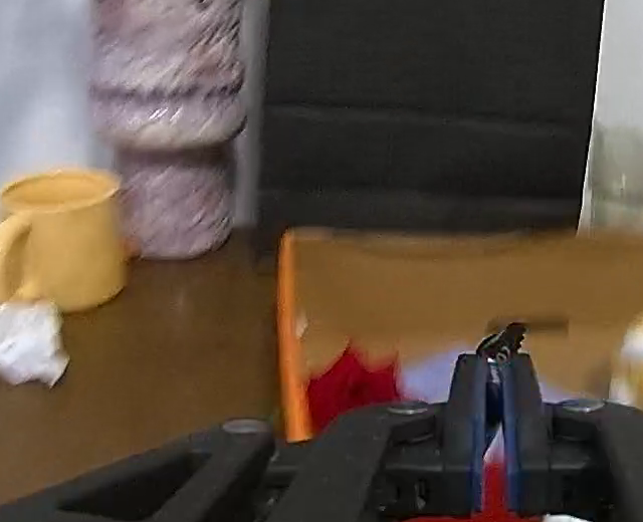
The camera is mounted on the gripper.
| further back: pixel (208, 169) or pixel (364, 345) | pixel (208, 169) |
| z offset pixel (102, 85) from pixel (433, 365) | 11 cm |
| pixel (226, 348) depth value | 48 cm |
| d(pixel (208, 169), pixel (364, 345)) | 21 cm |
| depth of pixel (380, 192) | 57 cm |
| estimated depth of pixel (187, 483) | 9 cm |
